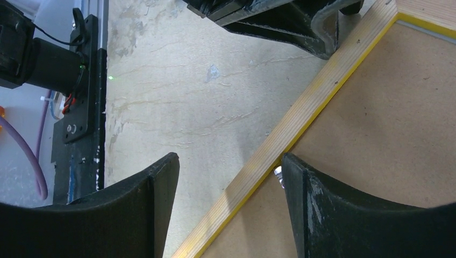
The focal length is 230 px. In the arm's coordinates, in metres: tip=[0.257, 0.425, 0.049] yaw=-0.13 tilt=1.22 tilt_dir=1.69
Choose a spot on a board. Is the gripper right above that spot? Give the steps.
Board: pixel (387, 118)
Spot straight below the gripper: (247, 160)
Offset right in the picture ≈ 0.086 m
Offset up in the picture ≈ 0.017 m
Picture right, in the arm's axes = (cos(yaw), sin(yaw)) = (cos(-0.13), sin(-0.13)) = (0.992, -0.130)
Picture up, in the arm's axes = (-sin(yaw), cos(yaw)) = (0.130, 0.992)
Move = offset right × picture right + offset up × picture up = 0.086 × (0.992, -0.130) + 0.017 × (0.130, 0.992) = (0.088, 0.006) m
New position = tip + move = (0.257, 0.425) + (0.088, 0.006) = (0.345, 0.431) m
Length of the move = √(0.088² + 0.006²) = 0.088 m
Lined up (within 0.02 m)? 0.088 ≥ 0.02, so no
